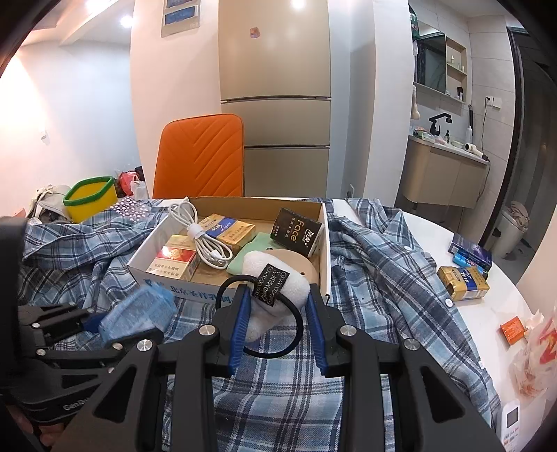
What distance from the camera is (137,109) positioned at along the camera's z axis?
1208 millimetres

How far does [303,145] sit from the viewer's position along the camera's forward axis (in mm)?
953

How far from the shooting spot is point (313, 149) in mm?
964

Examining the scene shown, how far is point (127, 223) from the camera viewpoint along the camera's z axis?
13.51 inches

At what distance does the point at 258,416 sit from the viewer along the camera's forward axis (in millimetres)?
119

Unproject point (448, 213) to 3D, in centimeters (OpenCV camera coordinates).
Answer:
(167.6, -20.6, 160.4)

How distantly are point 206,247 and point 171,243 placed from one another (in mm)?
54

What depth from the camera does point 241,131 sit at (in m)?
0.550

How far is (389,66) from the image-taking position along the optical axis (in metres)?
0.730

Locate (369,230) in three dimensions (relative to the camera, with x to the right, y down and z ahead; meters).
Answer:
(0.134, -0.006, 0.296)

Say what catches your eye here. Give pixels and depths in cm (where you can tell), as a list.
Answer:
- green cloth (260, 243): 30.2 cm
- white cable (205, 240)
- yellow container (91, 202)
- black tissue pack (296, 231): 27.7 cm
- white fluffy hair tie (275, 296)

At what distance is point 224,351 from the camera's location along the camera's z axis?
0.068 meters

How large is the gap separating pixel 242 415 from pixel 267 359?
62 millimetres

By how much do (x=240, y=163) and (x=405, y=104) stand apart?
3.197ft

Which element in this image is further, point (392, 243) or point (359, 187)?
point (359, 187)

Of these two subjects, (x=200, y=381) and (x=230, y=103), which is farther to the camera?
(x=230, y=103)

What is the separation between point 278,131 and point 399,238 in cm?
80.8

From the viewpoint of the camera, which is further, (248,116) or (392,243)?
(248,116)
